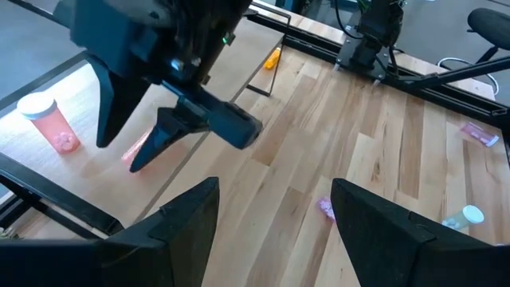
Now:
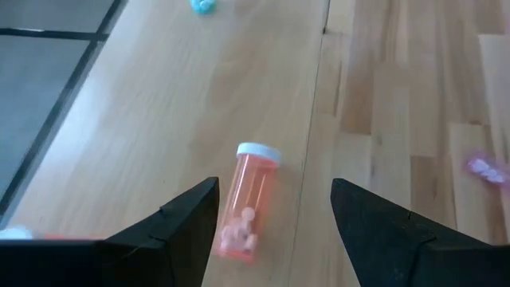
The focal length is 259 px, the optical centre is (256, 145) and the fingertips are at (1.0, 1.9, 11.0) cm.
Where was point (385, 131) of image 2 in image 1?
[280, 167]
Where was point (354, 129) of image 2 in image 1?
[260, 159]
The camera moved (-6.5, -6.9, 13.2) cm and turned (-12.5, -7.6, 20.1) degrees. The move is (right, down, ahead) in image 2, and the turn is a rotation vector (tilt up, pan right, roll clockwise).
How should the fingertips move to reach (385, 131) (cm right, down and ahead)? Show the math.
Same point in image 1: (280, 167)
Lens distortion: small
With the camera's turn undone = (280, 167) rotated by (12.5, 7.6, -20.1) degrees = (311, 95)
Parallax in x = 311 − 385 = -74 px
Pixels from centre = 311 − 256 = 55 px
Depth = (focal length × move right − pixels from centre × move ahead) / parallax = (259 × (-6.5) − 55 × 13.2) / (-74) = (-1683.5 − 726) / (-74) = -2409.5 / (-74) = 32.6 cm
Right of the camera = (x − centre x) × depth / focal length = (385 − 256) × 32.6 / 259 = 16.2 cm
Down from the camera = (y − centre y) × depth / focal length = (131 − 145) × 32.6 / 259 = -1.8 cm
From the fingertips = (right, down, depth) − fingertips = (16.2, -1.8, 32.6) − (1.0, 1.9, 11.0) = (15.2, -3.7, 21.6) cm
Would closing now pinch that exact spot? no
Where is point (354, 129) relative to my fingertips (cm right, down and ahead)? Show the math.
Same point in image 1: (260, 159)
Lens distortion: small
With the camera's turn undone = (260, 159) rotated by (12.5, 7.6, -20.1) degrees = (289, 95)
Parallax in x = 289 − 354 = -65 px
Pixels from centre = 289 − 256 = 33 px
Depth = (focal length × move right − pixels from centre × move ahead) / parallax = (259 × (-6.5) − 33 × 13.2) / (-65) = (-1683.5 − 435.6) / (-65) = -2119.1 / (-65) = 32.6 cm
Right of the camera = (x − centre x) × depth / focal length = (354 − 256) × 32.6 / 259 = 12.3 cm
Down from the camera = (y − centre y) × depth / focal length = (129 − 145) × 32.6 / 259 = -2.0 cm
From the fingertips = (right, down, depth) − fingertips = (12.3, -2.0, 32.6) − (1.0, 1.9, 11.0) = (11.3, -3.9, 21.6) cm
Would closing now pinch that exact spot? no
